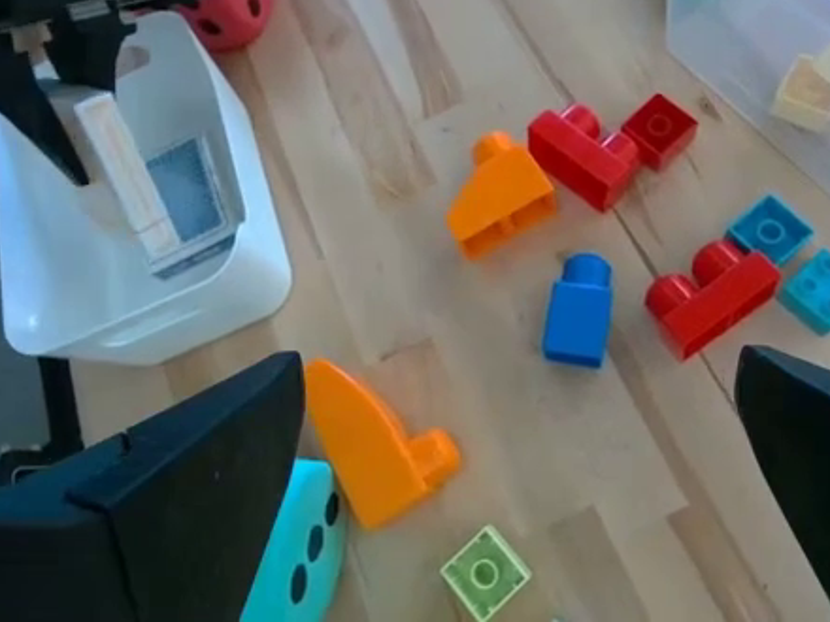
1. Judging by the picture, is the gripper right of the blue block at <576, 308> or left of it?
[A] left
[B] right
[A]
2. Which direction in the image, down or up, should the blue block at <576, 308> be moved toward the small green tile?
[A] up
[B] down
[B]
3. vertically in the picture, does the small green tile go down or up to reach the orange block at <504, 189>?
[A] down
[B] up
[B]
